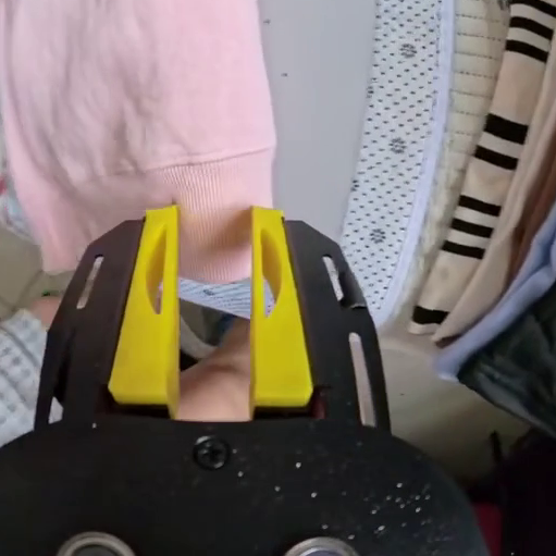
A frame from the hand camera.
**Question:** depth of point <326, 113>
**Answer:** 16.0 centimeters

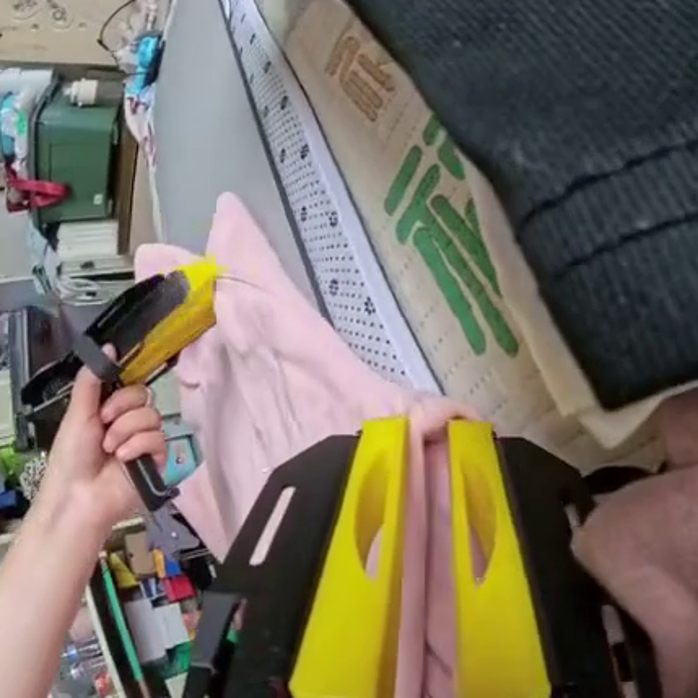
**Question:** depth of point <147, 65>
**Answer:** 101.1 centimeters

